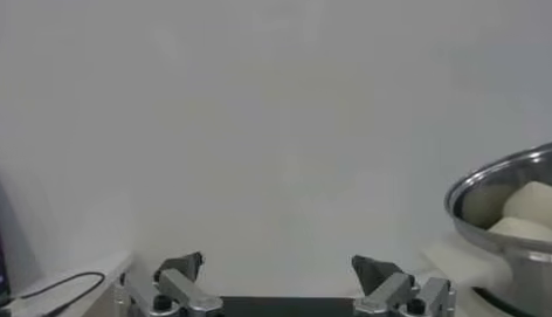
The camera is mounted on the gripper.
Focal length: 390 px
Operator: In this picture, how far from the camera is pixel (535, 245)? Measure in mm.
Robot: approx. 288 mm
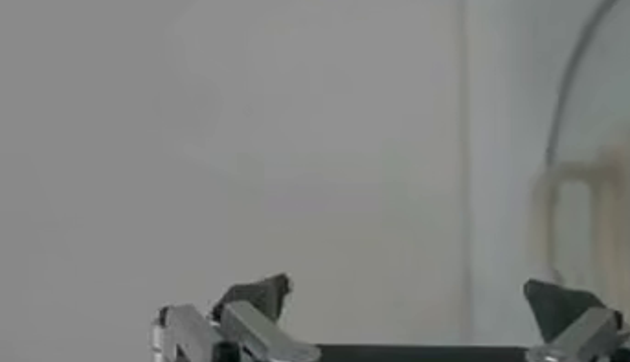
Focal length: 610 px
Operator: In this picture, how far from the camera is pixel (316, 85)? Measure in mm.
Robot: approx. 637 mm
